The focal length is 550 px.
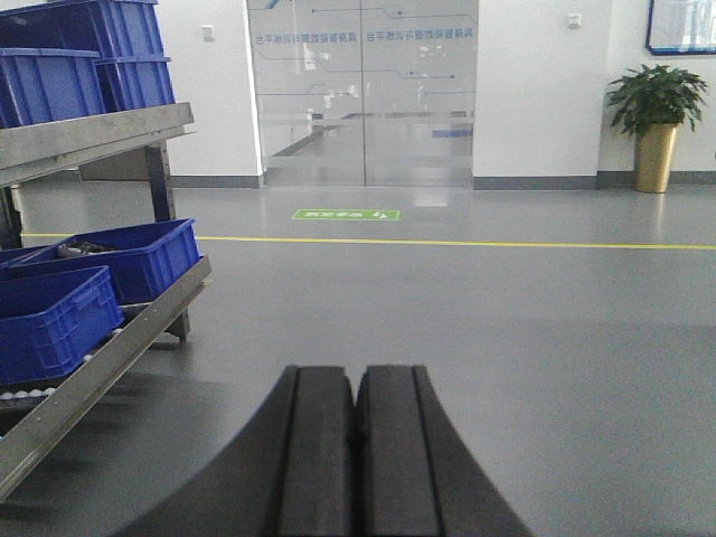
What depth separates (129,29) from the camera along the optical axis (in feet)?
5.461

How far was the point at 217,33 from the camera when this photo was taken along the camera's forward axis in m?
4.395

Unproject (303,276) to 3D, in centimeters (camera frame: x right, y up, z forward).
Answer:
(-21.2, -16.2, 271.0)

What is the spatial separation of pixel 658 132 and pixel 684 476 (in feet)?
11.287

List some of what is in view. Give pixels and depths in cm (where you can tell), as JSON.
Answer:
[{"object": "glass door", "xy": [364, 90]}, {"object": "metal rack", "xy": [100, 358], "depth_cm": 128.2}]

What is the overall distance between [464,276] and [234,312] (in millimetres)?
1097

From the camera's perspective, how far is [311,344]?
2040 mm

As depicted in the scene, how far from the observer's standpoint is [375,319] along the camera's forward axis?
7.328ft

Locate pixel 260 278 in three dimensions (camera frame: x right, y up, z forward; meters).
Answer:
(-0.429, -0.168, 2.727)

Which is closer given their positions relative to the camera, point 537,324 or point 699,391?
point 699,391

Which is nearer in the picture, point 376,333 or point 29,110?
point 29,110

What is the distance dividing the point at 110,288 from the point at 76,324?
185 mm

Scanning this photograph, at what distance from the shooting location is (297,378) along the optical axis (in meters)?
0.113

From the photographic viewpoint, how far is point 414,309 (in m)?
2.323

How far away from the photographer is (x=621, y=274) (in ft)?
8.648

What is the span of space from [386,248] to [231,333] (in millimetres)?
1224

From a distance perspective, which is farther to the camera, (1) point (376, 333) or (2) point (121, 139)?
(1) point (376, 333)

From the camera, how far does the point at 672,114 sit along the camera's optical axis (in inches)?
159.39
